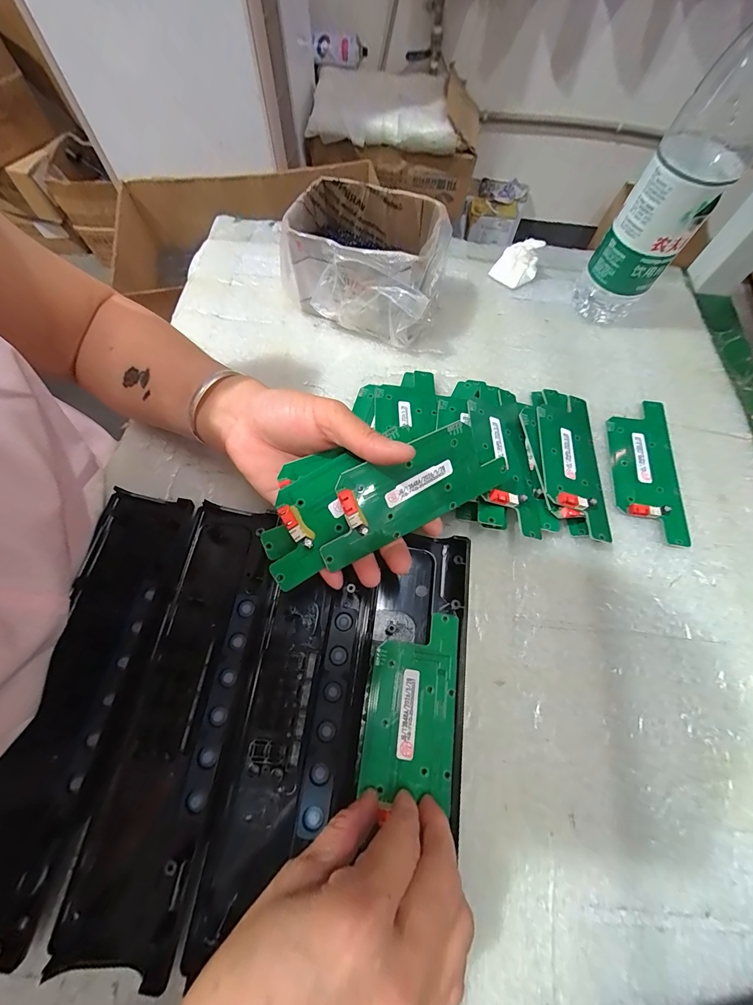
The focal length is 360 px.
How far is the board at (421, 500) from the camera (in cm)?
22.4
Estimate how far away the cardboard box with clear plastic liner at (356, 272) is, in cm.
34.3
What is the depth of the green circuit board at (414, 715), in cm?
23.3
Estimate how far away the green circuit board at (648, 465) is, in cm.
31.2
